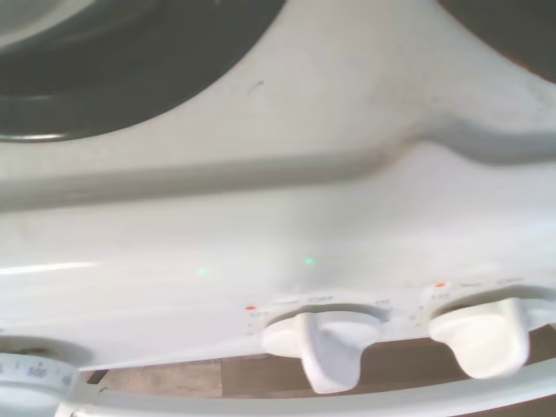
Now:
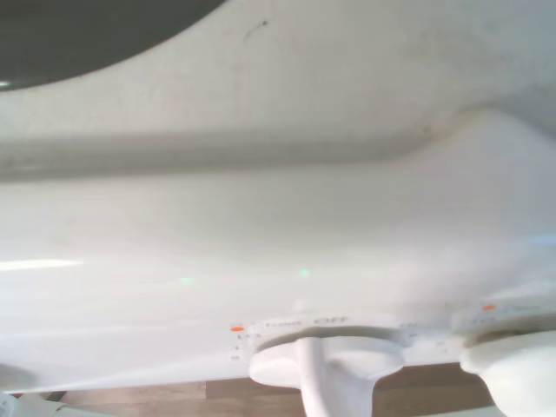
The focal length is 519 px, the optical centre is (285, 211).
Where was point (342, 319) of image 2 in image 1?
[330, 297]
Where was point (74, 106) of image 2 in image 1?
[126, 149]
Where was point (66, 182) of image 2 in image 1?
[125, 204]
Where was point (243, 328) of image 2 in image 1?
[255, 307]
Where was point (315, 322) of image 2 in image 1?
[309, 301]
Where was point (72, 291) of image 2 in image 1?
[131, 281]
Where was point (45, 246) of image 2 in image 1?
[112, 250]
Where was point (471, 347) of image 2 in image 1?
[435, 318]
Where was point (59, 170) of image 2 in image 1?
[118, 196]
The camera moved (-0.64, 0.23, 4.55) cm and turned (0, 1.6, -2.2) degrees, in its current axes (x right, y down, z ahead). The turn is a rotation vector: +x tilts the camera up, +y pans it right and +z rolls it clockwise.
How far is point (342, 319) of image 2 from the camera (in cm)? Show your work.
Same point in image 1: (330, 297)
Lens distortion: small
With the camera's turn undone = (330, 297) rotated by (0, -1.6, 2.2) degrees = (312, 298)
Parallax in x = 312 - 342 = -30 px
Pixels from centre = 312 - 285 = 27 px
Depth = (focal length * move right - pixels from centre * move ahead) / parallax = (519 * (-0.64) - 27 * 4.55) / (-30) = (-332.16 - 122.85) / (-30) = -455.01 / (-30) = 15.2 cm
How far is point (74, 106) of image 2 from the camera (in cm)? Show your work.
Same point in image 1: (126, 149)
Lens distortion: small
With the camera's turn undone = (126, 149) rotated by (0, -1.6, 2.2) degrees = (113, 142)
Parallax in x = 113 - 74 = 39 px
Pixels from centre = 113 - 285 = -172 px
Depth = (focal length * move right - pixels from centre * move ahead) / parallax = (519 * (-0.64) - (-172) * 4.55) / 39 = (-332.16 - (-782.6)) / 39 = 450.44 / 39 = 11.5 cm
